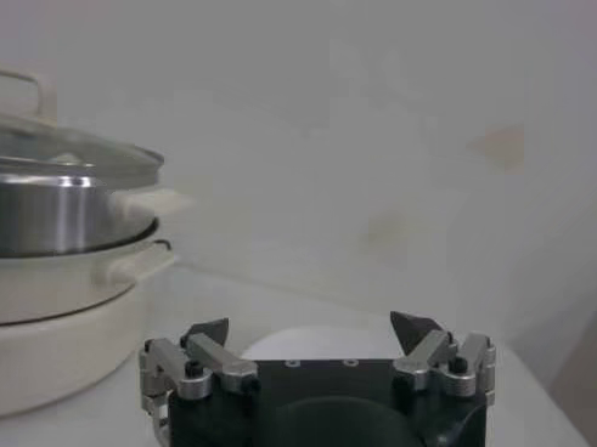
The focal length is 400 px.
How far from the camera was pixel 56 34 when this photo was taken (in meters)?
0.71

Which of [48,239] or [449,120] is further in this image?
[449,120]

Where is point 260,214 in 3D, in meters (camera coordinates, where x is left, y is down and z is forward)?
(0.068, -0.016, 0.721)

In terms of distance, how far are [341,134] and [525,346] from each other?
0.49 m

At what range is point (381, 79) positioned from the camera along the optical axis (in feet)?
2.13

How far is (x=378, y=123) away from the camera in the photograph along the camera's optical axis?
0.66 metres

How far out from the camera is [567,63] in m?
0.61

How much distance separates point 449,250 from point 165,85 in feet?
1.85

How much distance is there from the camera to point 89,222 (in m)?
0.33

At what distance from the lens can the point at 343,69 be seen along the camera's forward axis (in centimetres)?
65.6

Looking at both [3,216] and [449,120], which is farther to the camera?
[449,120]

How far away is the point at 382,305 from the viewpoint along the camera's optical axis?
2.365ft

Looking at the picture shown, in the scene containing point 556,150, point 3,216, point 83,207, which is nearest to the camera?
point 3,216

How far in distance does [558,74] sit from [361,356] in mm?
514

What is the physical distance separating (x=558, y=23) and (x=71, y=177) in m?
0.68

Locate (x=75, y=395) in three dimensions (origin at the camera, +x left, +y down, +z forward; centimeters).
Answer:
(21.2, 16.4, 37.7)

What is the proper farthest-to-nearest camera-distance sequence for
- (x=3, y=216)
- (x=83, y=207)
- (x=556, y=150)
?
(x=556, y=150) → (x=83, y=207) → (x=3, y=216)

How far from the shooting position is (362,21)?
2.094 feet

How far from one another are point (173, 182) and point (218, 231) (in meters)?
0.12

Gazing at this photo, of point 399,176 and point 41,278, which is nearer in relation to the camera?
point 41,278

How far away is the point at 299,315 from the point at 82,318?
362mm

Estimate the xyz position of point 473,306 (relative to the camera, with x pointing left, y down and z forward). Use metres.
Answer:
(-0.304, 0.145, 0.698)

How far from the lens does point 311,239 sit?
2.352 feet
